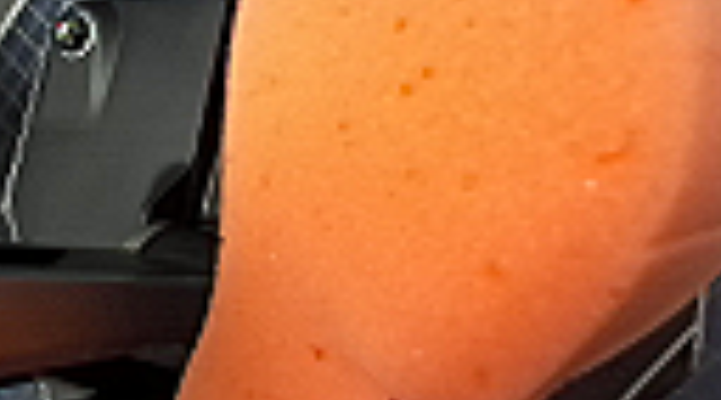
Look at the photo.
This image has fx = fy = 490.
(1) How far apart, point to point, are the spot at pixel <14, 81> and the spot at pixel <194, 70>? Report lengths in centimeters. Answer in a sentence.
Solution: It comes to 69.7 cm.
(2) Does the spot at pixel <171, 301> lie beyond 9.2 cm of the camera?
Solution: yep
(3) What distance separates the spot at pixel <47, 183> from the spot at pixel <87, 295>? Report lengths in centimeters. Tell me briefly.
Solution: About 42.2 cm.
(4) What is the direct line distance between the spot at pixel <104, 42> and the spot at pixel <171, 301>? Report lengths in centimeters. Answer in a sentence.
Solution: That's roughly 42.4 cm.
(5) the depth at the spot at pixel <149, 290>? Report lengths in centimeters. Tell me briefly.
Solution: About 20.0 cm from the camera.
